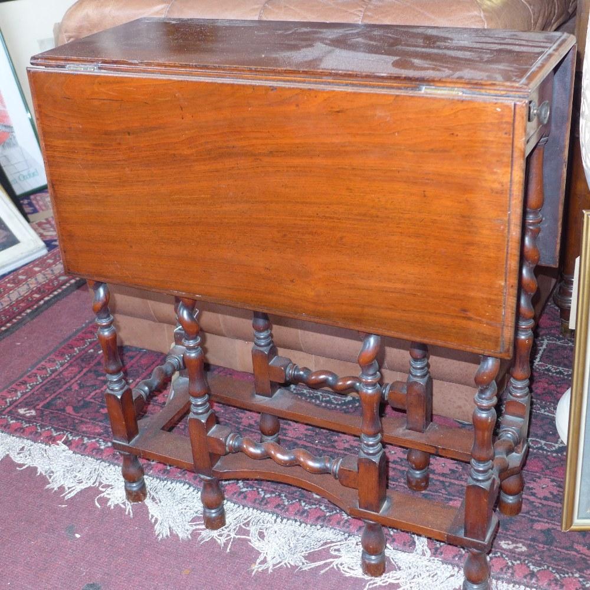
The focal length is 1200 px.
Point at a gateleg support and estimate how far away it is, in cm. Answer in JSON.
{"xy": [524, 332], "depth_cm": 193.5}
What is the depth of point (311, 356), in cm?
237.7
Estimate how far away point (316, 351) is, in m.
2.315
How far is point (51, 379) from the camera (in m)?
2.572
